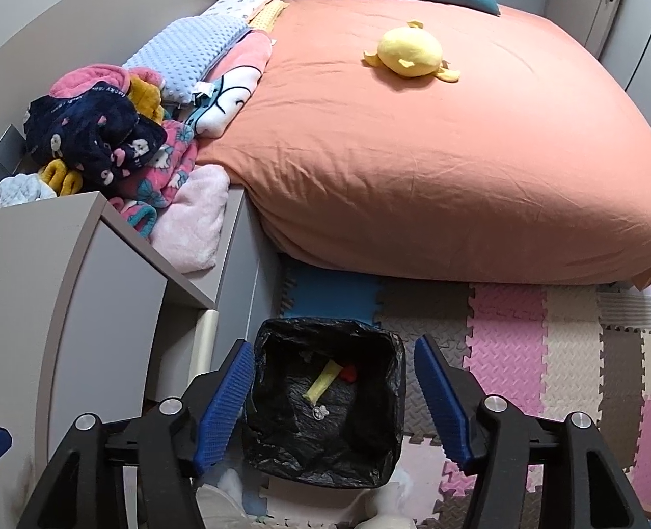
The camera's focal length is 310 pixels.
Query: How far are the point at (x=185, y=303) and the point at (x=370, y=73) from each other (centimetres)? Digits only.
Result: 74.2
Query: How far are the point at (x=400, y=357) and the point at (x=307, y=515) from each other (centimetres)? Digits only.
Result: 55.9
Query: How far are the point at (x=72, y=349) and the point at (x=295, y=77) from each other (centimetres)? Digits only.
Result: 81.4
Query: From where this photo was taken, how far away is the point at (x=72, y=349) (centimetres)? Digits only.
Result: 21.6
Query: How much depth separates the point at (x=400, y=357) from the point at (x=313, y=269) (centimetres)? Digits only.
Result: 36.6
Query: How far away from the viewer does the point at (x=295, y=77) sit (centimetres)? Digits only.
Result: 75.2
Query: Quick one: the point at (x=307, y=515) nearer the lens than the point at (x=185, y=303)? (Y/N)
Result: N
